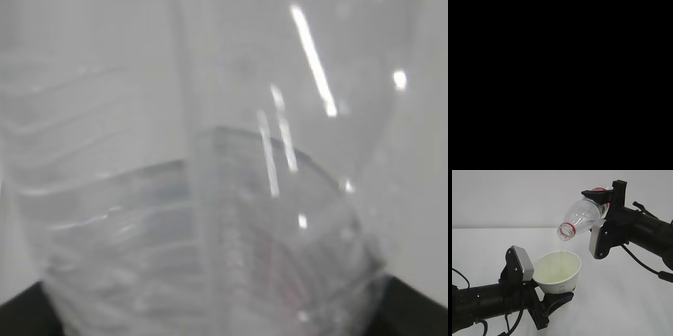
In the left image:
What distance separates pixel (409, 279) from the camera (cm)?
Approximately 34.2 cm.
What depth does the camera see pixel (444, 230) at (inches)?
Its depth is about 13.3 in.
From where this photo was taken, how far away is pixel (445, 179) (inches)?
13.6 in, roughly.
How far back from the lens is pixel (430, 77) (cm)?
Looks like 36.6 cm.
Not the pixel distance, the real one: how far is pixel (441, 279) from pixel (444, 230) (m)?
Around 0.041 m, point to point.
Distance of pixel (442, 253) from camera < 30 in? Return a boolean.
True
